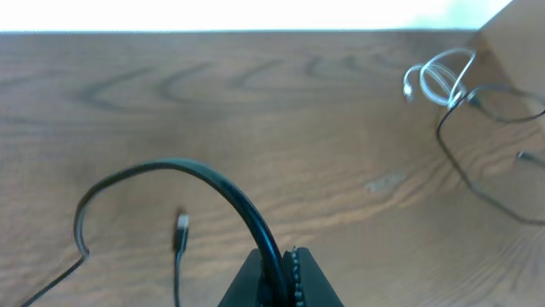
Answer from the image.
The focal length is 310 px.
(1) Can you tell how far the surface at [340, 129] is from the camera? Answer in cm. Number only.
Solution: 49.9
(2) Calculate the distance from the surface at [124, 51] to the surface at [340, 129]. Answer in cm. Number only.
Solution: 33.5
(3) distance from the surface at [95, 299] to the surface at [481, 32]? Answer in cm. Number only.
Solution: 97.2
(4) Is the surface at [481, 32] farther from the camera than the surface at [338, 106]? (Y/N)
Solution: Y
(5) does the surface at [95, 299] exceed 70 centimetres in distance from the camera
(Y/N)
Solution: N
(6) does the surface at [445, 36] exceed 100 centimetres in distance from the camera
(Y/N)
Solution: N
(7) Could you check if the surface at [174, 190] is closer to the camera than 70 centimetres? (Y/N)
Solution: Y
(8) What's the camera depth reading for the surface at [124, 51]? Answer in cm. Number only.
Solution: 43.2
